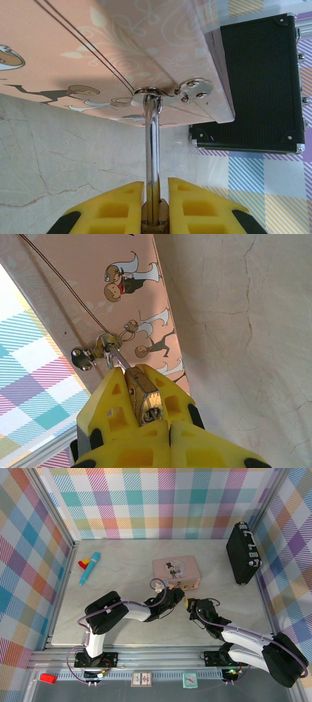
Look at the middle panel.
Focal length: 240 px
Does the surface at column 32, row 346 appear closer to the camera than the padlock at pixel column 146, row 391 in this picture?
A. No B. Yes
A.

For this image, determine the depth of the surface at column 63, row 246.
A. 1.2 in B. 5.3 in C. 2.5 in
B.

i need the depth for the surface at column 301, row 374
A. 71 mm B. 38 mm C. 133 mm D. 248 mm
C.

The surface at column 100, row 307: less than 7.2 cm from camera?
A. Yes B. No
B.

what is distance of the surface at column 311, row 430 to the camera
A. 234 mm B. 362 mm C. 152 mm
C.

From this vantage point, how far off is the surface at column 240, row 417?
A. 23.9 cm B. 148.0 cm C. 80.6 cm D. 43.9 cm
A.

